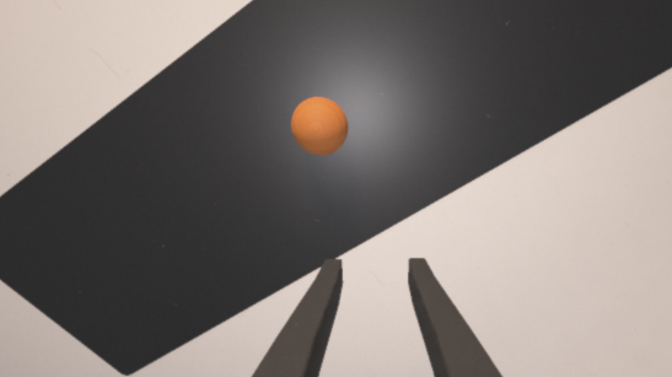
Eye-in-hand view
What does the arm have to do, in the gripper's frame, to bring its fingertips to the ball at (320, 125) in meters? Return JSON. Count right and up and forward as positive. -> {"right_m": -0.038, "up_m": 0.080, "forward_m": 0.059}
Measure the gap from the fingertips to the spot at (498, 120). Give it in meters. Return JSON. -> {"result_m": 0.170}
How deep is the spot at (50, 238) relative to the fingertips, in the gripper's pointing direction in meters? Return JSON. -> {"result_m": 0.097}
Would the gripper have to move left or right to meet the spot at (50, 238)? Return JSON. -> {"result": "left"}
